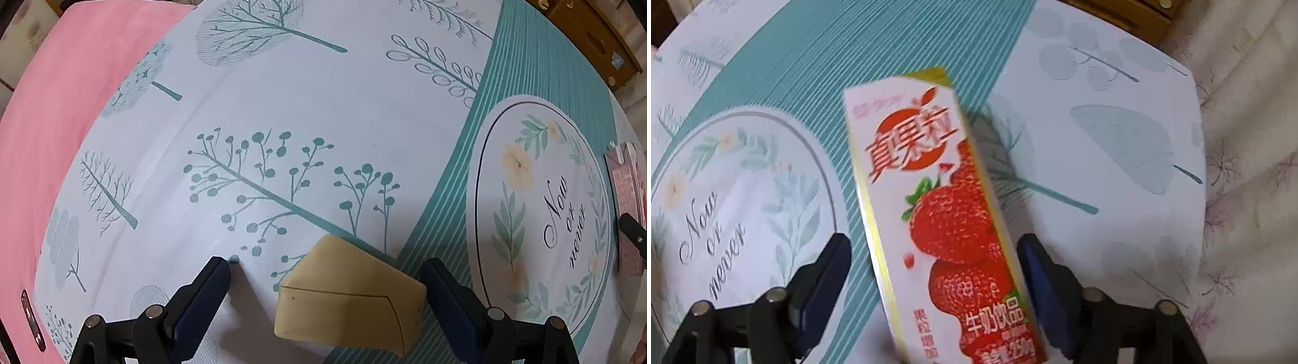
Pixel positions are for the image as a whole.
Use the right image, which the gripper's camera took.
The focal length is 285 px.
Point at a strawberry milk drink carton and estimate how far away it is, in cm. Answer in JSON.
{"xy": [937, 223], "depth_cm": 10.0}
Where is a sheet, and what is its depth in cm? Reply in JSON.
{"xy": [1095, 140], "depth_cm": 15.6}
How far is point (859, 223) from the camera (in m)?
0.142
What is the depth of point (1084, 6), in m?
0.509
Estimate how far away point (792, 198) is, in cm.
14.9
